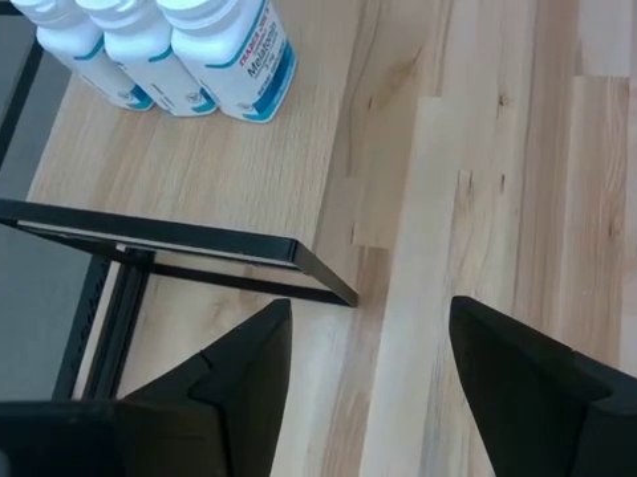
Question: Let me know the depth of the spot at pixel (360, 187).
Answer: About 39.0 centimetres

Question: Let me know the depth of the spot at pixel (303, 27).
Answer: About 26.8 centimetres

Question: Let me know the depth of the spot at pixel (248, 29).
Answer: About 20.2 centimetres

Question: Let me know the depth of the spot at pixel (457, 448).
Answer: About 31.5 centimetres

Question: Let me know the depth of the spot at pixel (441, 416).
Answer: About 32.3 centimetres

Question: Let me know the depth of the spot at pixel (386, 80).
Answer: About 41.3 centimetres

